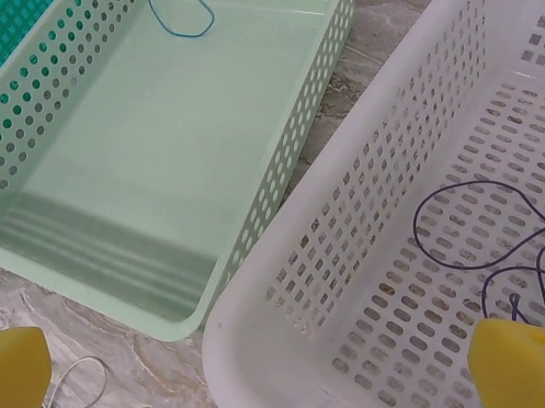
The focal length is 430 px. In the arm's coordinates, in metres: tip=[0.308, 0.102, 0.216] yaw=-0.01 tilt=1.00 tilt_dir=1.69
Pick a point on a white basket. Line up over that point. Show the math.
White basket: pixel (337, 335)
Where the gripper would land: (318, 398)
Error right in the picture ≈ 0.012 m
Error up in the picture ≈ 0.040 m
Picture right, in the arm's axes = (cos(yaw), sin(yaw)) = (cos(-0.01), sin(-0.01)) = (1.000, -0.010)
Picture up, in the arm's axes = (-sin(yaw), cos(yaw)) = (0.010, 1.000)
Move = error right × picture right + error up × picture up = 0.012 × (1.000, -0.010) + 0.040 × (0.010, 1.000) = (0.012, 0.040) m
Target = tip + move = (0.308, 0.102) + (0.012, 0.040) = (0.320, 0.142) m
Distance to move = √(0.012² + 0.040²) = 0.042 m
Lined up to begin with (within 0.02 m)? 0.042 ≥ 0.02, so no
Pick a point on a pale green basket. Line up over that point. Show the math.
Pale green basket: pixel (115, 170)
Where the gripper would land: (318, 398)
Error right in the picture ≈ -0.165 m
Error up in the picture ≈ 0.189 m
Picture right, in the arm's axes = (cos(yaw), sin(yaw)) = (cos(-0.01), sin(-0.01)) = (1.000, -0.010)
Picture up, in the arm's axes = (-sin(yaw), cos(yaw)) = (0.010, 1.000)
Move = error right × picture right + error up × picture up = -0.165 × (1.000, -0.010) + 0.189 × (0.010, 1.000) = (-0.163, 0.191) m
Target = tip + move = (0.308, 0.102) + (-0.163, 0.191) = (0.145, 0.293) m
Distance to move = √((-0.163)² + 0.191²) = 0.251 m
Lined up to begin with (within 0.02 m)? 0.251 ≥ 0.02, so no
